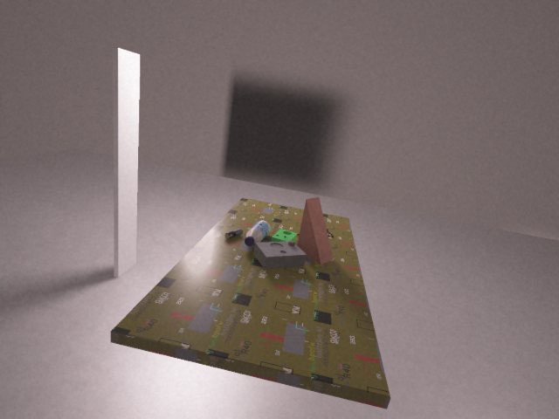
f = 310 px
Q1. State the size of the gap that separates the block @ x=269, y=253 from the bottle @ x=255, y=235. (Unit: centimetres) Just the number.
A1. 2.1

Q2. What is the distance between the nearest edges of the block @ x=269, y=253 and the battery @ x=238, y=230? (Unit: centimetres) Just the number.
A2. 11.6

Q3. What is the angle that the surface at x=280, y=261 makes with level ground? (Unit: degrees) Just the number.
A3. 90

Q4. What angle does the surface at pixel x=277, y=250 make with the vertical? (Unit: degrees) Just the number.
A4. 87

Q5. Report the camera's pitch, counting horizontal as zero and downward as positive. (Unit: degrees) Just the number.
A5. 18

